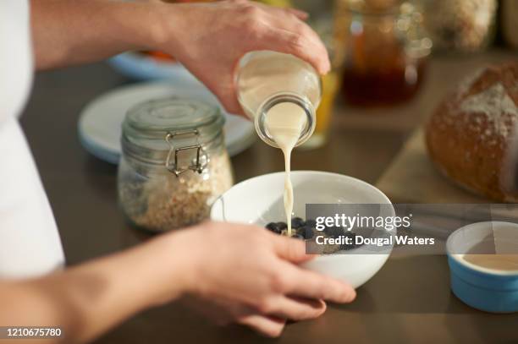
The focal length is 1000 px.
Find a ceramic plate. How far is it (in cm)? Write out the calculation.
Position in the image: (125, 97)
Opposite edges: (79, 117), (249, 121)
Size in pixels = √((249 − 79)² + (121 − 117)²) = 170 px
True size ≈ 18.4 cm
Distance from the camera = focal length × true size ÷ size in pixels = 1000 × 18.4 ÷ 170 = 108.2 cm
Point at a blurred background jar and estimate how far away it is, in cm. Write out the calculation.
Position in the image: (172, 162)
Opposite edges: (157, 230), (187, 100)
Size in pixels = √((187 − 157)² + (230 − 100)²) = 133 px
True size ≈ 11.9 cm
Distance from the camera = focal length × true size ÷ size in pixels = 1000 × 11.9 ÷ 133 = 89.5 cm
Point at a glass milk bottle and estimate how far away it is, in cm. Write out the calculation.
Position in the image: (278, 90)
Opposite edges: (241, 58), (315, 123)
Size in pixels = √((315 − 241)² + (123 − 58)²) = 98 px
True size ≈ 8.5 cm
Distance from the camera = focal length × true size ÷ size in pixels = 1000 × 8.5 ÷ 98 = 86.7 cm
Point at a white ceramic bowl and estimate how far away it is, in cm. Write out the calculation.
Position in the image: (307, 191)
Opposite edges: (231, 188), (390, 247)
Size in pixels = √((390 − 231)² + (247 − 188)²) = 170 px
True size ≈ 14.6 cm
Distance from the camera = focal length × true size ÷ size in pixels = 1000 × 14.6 ÷ 170 = 85.9 cm
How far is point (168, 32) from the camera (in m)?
0.887
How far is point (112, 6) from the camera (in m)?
0.890
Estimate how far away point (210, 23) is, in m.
0.882
